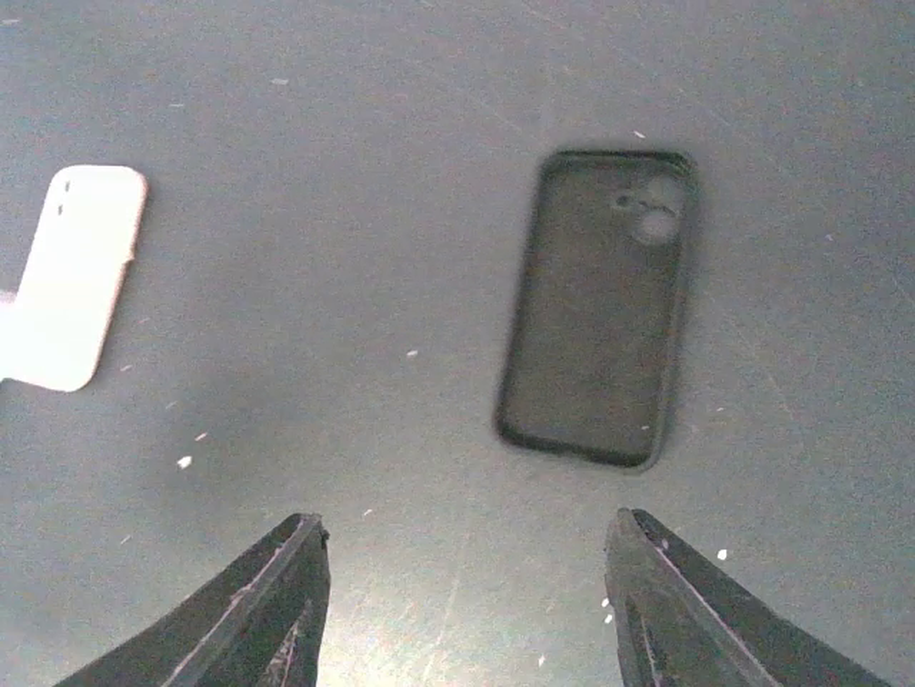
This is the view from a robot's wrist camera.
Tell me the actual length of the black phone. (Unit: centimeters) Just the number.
14.7
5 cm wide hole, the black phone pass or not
No.
